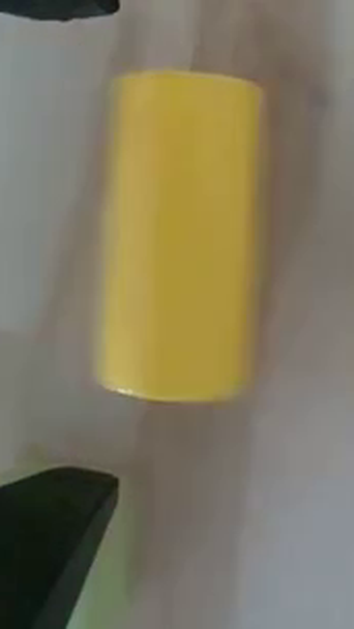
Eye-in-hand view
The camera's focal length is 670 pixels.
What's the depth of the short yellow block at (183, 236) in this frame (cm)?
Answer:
12.3
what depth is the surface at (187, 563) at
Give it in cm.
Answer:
16.0
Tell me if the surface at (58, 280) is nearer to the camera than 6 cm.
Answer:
No.
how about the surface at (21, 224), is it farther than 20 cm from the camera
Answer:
No.
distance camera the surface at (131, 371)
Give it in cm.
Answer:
12.8
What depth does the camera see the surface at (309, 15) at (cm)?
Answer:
13.4
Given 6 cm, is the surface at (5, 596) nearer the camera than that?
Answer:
No.
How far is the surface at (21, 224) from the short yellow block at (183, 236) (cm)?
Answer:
5.3
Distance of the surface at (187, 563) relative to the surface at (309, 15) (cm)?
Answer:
12.3
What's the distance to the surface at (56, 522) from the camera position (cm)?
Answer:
9.9
